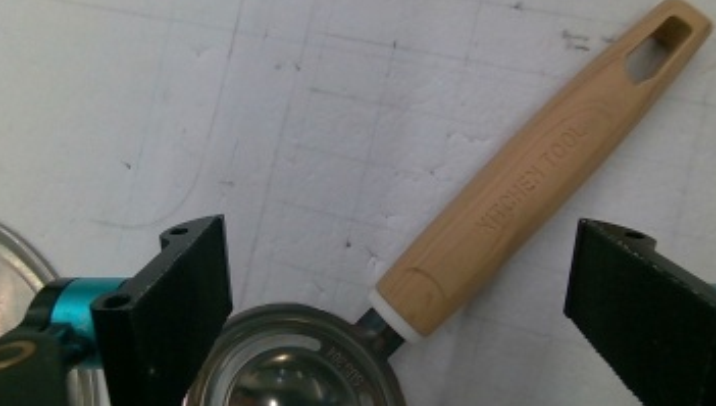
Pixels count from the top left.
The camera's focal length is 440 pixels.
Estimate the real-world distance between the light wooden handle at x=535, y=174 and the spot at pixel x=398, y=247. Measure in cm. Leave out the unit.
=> 4.7
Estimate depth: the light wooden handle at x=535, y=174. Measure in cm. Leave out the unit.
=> 12.2
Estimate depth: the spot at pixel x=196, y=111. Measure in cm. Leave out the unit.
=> 15.6
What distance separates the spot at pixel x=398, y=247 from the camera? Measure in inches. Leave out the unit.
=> 5.6
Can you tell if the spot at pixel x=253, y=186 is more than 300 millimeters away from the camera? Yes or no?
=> No
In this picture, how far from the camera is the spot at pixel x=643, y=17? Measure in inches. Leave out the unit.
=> 5.1
